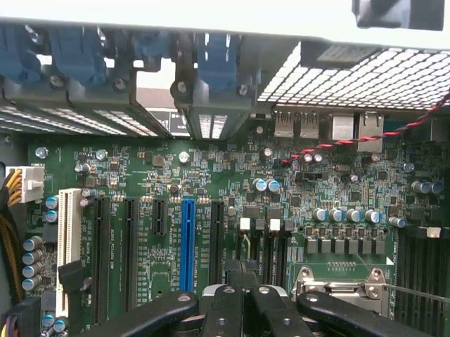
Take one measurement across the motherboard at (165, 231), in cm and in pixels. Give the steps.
Actual size ≈ 27.9 cm
Edge pixels: (27, 233), (404, 230)
Size in pixels = √((404 − 27)² + (233 − 230)²) = 377 px
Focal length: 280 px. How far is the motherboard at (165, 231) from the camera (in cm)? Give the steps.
Distance = focal length × actual size / size in pixels = 280 × 27.9 / 377 = 20.7 cm
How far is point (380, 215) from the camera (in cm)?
20.5
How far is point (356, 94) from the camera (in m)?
0.15
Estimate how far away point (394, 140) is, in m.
0.21
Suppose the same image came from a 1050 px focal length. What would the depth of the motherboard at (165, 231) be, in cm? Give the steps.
Distance = focal length × actual size / size in pixels = 1050 × 27.9 / 377 = 77.7 cm
